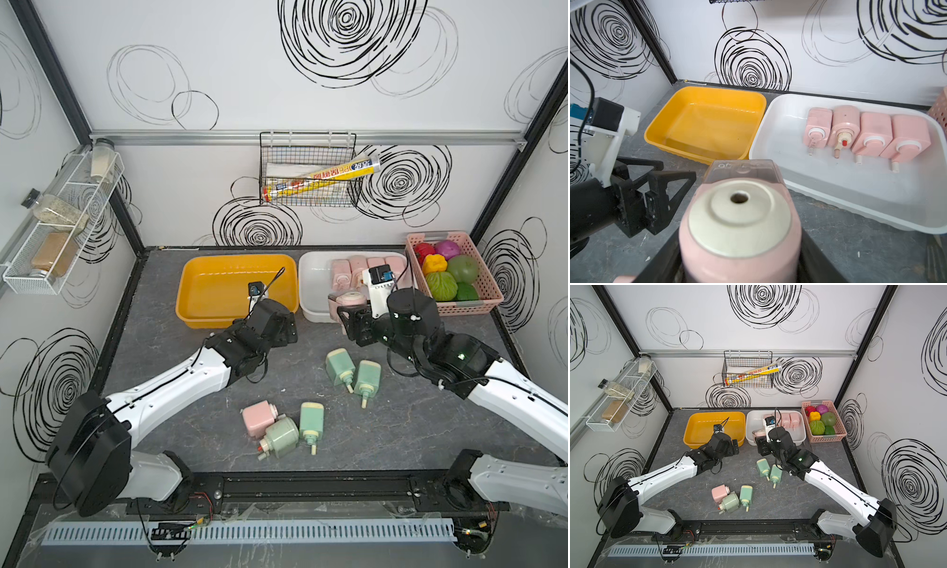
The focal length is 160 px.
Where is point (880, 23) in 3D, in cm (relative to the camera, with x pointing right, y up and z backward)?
(28.4, 26.2, -41.1)

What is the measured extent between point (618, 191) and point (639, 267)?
29.5 cm

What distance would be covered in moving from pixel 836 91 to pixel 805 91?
0.095 meters

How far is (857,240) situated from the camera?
1.077 ft

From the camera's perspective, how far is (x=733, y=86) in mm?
680

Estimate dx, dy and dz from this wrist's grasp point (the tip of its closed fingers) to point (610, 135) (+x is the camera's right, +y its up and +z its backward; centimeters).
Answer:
(-16.1, 5.7, -6.8)

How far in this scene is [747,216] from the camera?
2.62 inches

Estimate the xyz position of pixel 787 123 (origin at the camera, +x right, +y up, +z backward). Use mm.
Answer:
(83, 51, -496)

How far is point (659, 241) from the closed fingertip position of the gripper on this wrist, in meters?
0.383

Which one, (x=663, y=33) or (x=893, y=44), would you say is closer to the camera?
(x=893, y=44)

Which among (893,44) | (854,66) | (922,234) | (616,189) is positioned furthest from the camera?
(854,66)

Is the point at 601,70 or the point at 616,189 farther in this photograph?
the point at 601,70

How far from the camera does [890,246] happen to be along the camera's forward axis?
0.320 metres

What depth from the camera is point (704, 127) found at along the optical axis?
0.532 metres

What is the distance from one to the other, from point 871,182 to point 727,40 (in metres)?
0.583

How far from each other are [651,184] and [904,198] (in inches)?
18.24

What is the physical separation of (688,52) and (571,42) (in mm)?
365

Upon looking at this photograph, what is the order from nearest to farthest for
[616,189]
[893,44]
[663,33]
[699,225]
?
[699,225]
[616,189]
[893,44]
[663,33]

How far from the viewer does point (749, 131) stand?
1.627ft

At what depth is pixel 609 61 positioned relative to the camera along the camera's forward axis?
51.5 cm

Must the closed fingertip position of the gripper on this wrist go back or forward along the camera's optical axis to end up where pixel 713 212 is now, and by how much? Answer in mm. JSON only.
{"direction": "back", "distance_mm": 28}

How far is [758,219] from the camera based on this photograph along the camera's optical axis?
66mm

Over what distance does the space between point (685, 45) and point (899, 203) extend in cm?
80.9

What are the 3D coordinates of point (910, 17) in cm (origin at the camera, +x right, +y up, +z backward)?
(32.9, 25.5, -38.9)

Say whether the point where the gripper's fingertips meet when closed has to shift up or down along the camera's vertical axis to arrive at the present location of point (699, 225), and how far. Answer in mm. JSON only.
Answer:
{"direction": "up", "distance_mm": 18}

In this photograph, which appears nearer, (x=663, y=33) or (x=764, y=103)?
(x=764, y=103)

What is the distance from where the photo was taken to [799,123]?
0.489 m
